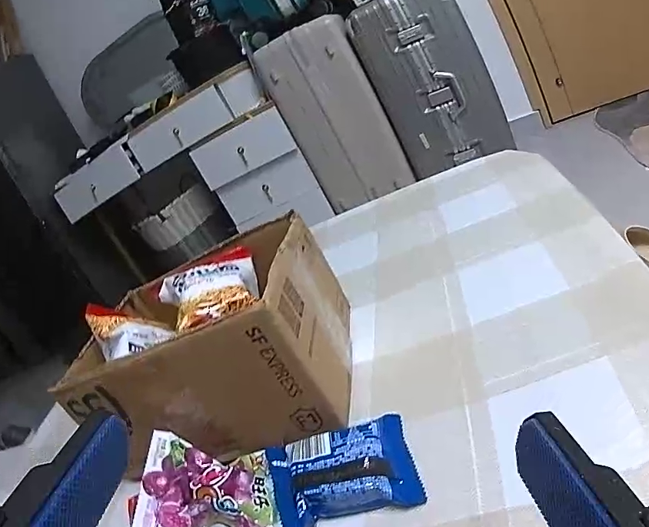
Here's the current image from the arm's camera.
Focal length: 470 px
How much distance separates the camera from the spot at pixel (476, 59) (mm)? 1547 mm
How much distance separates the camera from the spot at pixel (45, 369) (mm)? 2463 mm
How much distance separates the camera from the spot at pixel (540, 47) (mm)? 1964 mm
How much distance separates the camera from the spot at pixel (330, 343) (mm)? 336 mm
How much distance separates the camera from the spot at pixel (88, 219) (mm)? 2216 mm
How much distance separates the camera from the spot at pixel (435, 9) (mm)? 1482 mm
